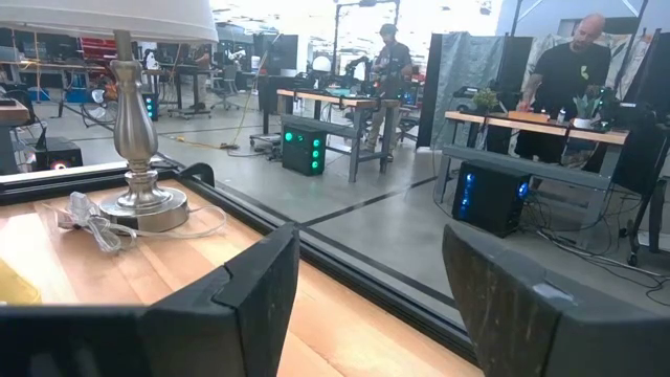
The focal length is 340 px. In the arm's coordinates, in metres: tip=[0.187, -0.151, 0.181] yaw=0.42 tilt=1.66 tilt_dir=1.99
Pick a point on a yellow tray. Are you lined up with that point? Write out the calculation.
Yellow tray: pixel (19, 293)
Where the gripper would land if it went straight down: below the image
Gap right in the image: about -0.337 m
Gap up in the image: about 0.216 m
Image right, in the arm's axes = (cos(yaw), sin(yaw)) = (cos(0.42), sin(0.42)) = (0.913, 0.408)
Image up, in the arm's axes = (-sin(yaw), cos(yaw)) = (-0.408, 0.913)
Move = gap right * image right + gap up * image up = -0.337 * (0.913, 0.408) + 0.216 * (-0.408, 0.913) = (-0.396, 0.060) m
Target = tip + move = (0.187, -0.151) + (-0.396, 0.060) = (-0.209, -0.091) m
Length of the move = sqrt((-0.396)^2 + 0.060^2) = 0.401 m
Lined up (within 0.02 m)? 0.401 >= 0.02, so no
